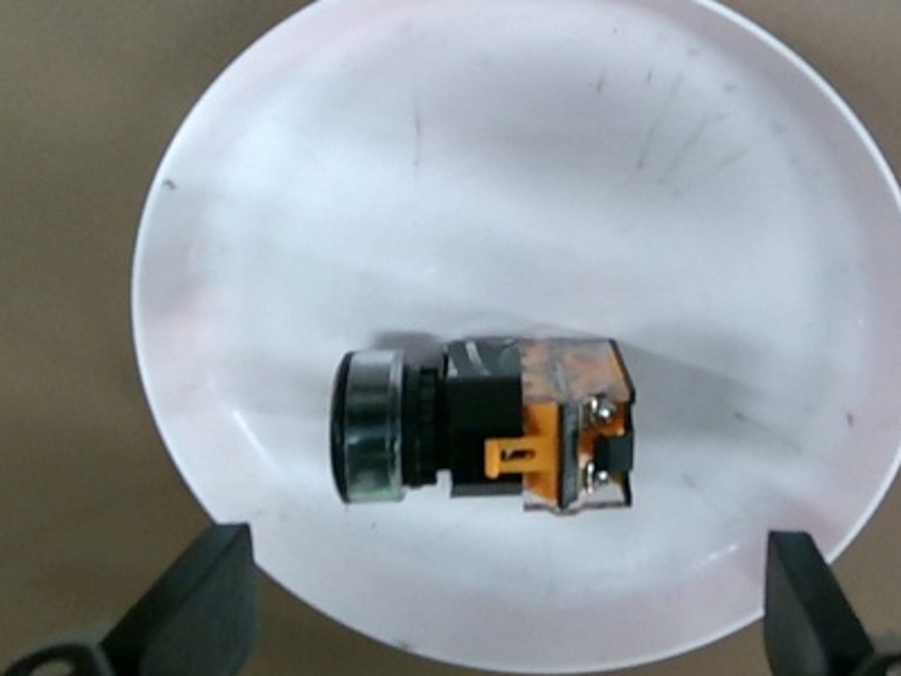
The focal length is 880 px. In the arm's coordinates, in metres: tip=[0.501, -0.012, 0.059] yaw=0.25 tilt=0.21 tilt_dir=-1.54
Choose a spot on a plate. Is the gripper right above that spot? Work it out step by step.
Plate: at (476, 145)
Spot straight below the gripper: (531, 462)
Gap right in the picture ~ -0.014 m
Gap up in the picture ~ 0.063 m
Picture right, in the arm's axes = (cos(yaw), sin(yaw)) = (cos(0.25), sin(0.25)) = (0.969, 0.247)
Picture up, in the arm's axes = (-sin(yaw), cos(yaw)) = (-0.247, 0.969)
Move = gap right * picture right + gap up * picture up = -0.014 * (0.969, 0.247) + 0.063 * (-0.247, 0.969) = (-0.029, 0.058) m
Target = tip + move = (0.501, -0.012) + (-0.029, 0.058) = (0.472, 0.046) m
Distance to move = sqrt((-0.029)**2 + 0.058**2) = 0.065 m
Lined up (within 0.02 m)? 0.065 >= 0.02, so no
